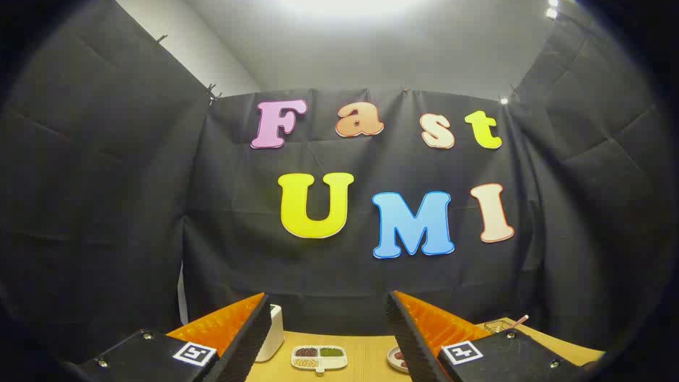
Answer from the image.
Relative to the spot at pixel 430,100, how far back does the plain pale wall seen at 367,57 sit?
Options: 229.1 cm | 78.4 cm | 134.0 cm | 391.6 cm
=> 78.4 cm
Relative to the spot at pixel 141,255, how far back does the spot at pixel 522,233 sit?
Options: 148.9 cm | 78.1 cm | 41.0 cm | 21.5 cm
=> 21.5 cm
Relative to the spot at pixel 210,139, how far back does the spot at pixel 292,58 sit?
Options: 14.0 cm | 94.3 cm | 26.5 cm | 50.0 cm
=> 94.3 cm
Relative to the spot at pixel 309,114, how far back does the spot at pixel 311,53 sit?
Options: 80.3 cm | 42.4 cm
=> 80.3 cm
